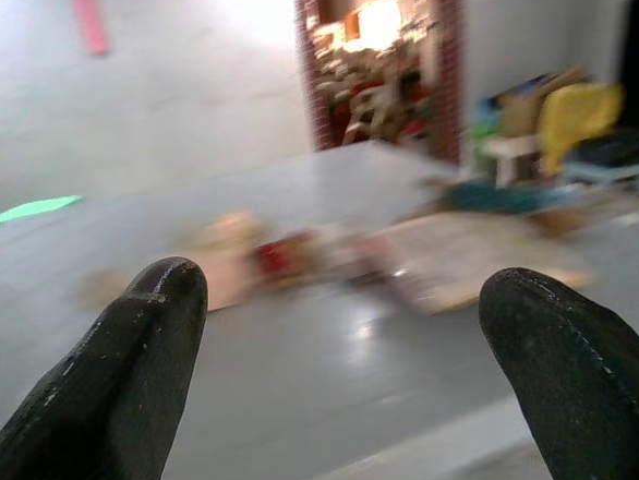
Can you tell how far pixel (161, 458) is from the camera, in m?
Approx. 0.074 m
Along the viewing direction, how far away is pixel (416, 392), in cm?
Approx. 31.4 cm
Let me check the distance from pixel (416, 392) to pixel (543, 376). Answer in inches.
Approx. 9.8 in
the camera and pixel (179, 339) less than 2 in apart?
No
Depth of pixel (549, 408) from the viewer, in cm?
Approx. 7.8 cm
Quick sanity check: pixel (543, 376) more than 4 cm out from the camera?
Yes
